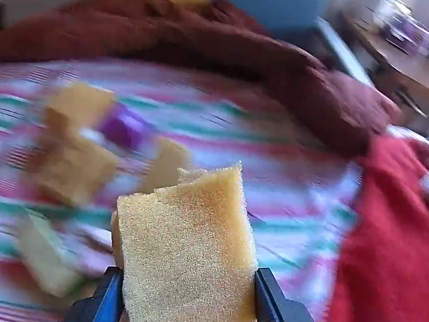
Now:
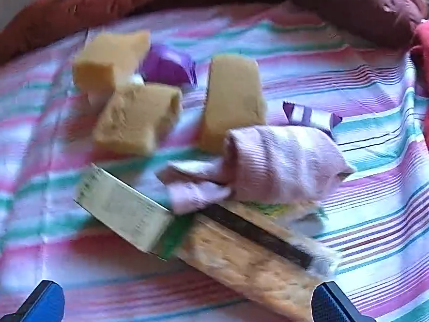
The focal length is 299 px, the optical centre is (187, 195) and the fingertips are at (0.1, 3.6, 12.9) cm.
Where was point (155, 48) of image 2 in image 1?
[115, 108]
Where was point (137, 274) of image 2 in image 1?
[47, 307]
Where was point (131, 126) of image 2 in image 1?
[70, 180]
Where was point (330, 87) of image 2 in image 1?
[262, 184]
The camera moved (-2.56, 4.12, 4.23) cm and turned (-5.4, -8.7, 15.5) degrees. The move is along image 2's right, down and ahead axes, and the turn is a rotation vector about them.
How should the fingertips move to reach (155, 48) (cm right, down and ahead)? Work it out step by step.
Match in image 1: (115, 108)
Lens distortion: too large to triangulate
Estimated depth ≈ 28.3 cm
Right of the camera ≈ -3.3 cm
Down from the camera ≈ -15.3 cm
Offset = (right, down, depth) - fingertips = (-3.3, -15.3, 28.3) - (0.1, 3.6, 12.9) = (-3.4, -18.9, 15.4) cm
Would closing now pinch that exact spot? no
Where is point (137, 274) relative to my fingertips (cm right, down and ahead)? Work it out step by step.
Match in image 1: (47, 307)
Lens distortion: too large to triangulate
Estimated depth ≈ 19.8 cm
Right of the camera ≈ -3.4 cm
Down from the camera ≈ 5.4 cm
Offset = (right, down, depth) - fingertips = (-3.4, 5.4, 19.8) - (0.1, 3.6, 12.9) = (-3.5, 1.8, 6.9) cm
Would closing now pinch that exact spot? no
